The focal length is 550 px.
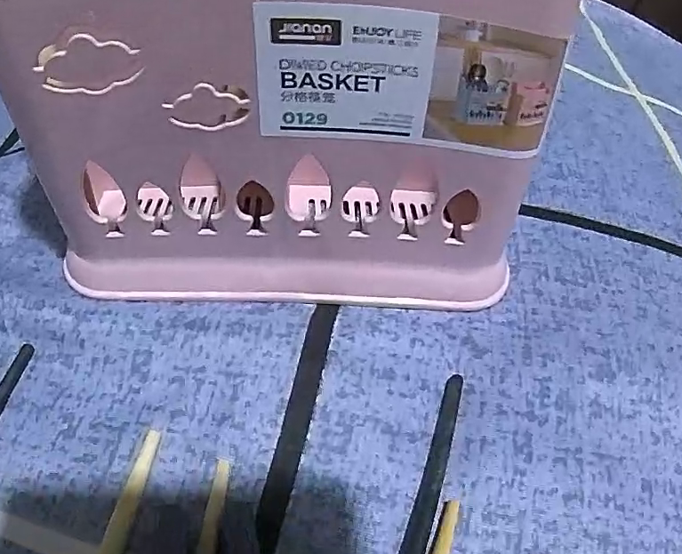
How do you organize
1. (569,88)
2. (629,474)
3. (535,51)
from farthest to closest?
(569,88)
(629,474)
(535,51)

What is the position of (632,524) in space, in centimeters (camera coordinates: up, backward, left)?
(-5.9, -12.1, -8.3)

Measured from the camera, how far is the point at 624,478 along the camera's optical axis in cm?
13.0

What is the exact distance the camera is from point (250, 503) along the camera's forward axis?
4.69 inches

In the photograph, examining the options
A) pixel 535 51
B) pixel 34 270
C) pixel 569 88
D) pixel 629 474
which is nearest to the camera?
pixel 535 51

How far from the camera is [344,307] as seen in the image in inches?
6.30

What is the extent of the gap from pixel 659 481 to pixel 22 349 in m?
0.19

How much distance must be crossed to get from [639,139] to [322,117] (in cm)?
21.8

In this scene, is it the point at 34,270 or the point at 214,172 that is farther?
the point at 34,270

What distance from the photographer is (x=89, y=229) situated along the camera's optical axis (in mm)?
147

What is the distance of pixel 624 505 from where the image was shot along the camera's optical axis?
0.410 ft

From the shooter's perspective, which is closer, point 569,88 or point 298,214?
point 298,214

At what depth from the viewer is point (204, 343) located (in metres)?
0.15

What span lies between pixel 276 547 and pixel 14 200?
16.4 cm

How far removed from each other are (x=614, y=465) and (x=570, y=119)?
0.18 metres

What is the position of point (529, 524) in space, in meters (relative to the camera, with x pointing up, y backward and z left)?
(-0.057, -0.121, -0.050)

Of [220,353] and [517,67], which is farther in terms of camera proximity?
[220,353]

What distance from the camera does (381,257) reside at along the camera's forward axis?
159 mm

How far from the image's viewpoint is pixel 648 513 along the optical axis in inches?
4.87

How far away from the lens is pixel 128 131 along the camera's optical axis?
0.407ft

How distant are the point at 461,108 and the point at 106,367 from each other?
11.5 centimetres

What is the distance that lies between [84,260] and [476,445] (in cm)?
12.6

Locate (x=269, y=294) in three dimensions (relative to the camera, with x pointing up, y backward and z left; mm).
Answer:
(-5, -160, 21)
